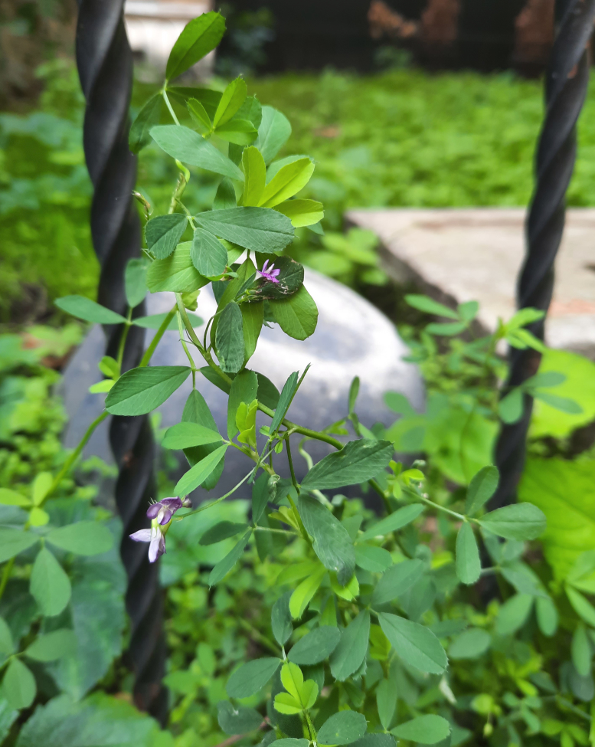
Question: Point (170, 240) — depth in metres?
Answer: 0.178

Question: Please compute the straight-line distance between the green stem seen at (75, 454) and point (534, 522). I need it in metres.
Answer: 0.134

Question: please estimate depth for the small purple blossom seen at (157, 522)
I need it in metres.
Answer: 0.181

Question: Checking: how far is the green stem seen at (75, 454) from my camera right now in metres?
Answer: 0.229

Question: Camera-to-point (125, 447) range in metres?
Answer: 0.239

